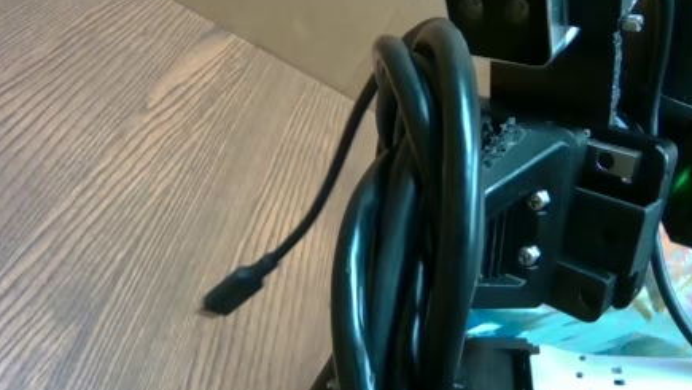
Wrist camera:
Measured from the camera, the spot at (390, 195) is 84 mm away.
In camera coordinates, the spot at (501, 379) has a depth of 394 mm.
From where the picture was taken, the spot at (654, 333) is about 1152 mm away.
